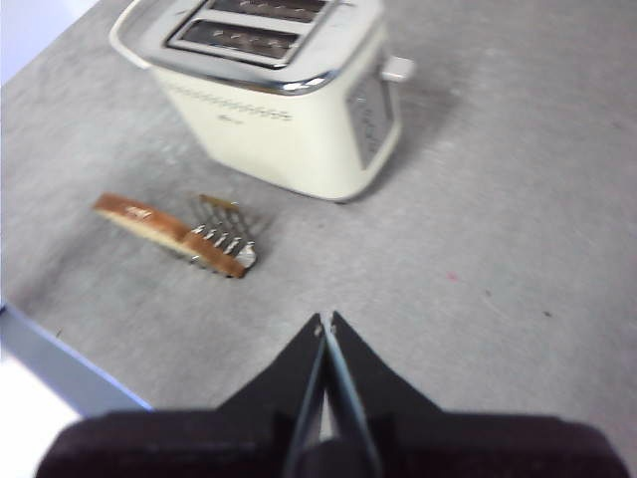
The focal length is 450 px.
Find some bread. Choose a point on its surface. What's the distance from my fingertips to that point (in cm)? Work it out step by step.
Where the fingertips would meet: pixel (330, 345), depth ≈ 12.3 cm
Bread: pixel (135, 216), depth ≈ 40.0 cm
Ahead = object depth - fingertip depth = 40.0 - 12.3 = 27.7 cm
Right of the fingertips ≈ -17.0 cm
Down from the fingertips ≈ -4.8 cm
Straight-line distance = sqrt(ahead^2 + right^2 + down^2) = sqrt(27.7^2 + (-17.0)^2 + (-4.8)^2) = 32.9 cm
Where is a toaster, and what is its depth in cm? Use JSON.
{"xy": [282, 85], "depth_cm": 38.5}
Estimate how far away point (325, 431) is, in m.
0.24
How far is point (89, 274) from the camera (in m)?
0.56
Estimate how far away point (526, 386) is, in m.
0.38
